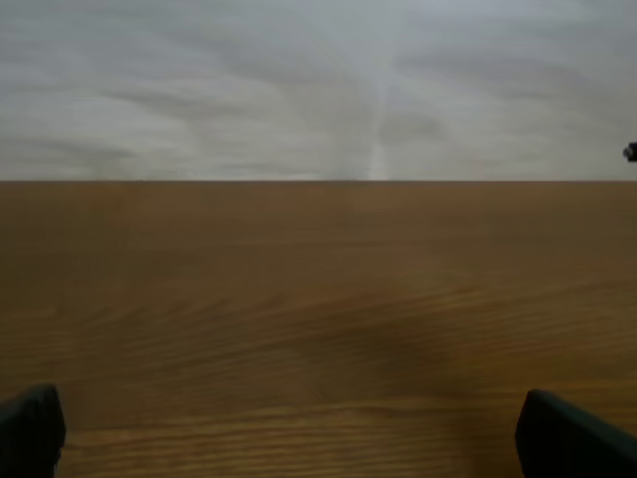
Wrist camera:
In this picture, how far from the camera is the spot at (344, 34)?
Approximately 58.3 cm.
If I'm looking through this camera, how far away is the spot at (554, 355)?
Approximately 40.2 cm.
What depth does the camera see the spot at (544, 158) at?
Approximately 74.8 cm.
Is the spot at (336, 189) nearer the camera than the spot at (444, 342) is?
No.
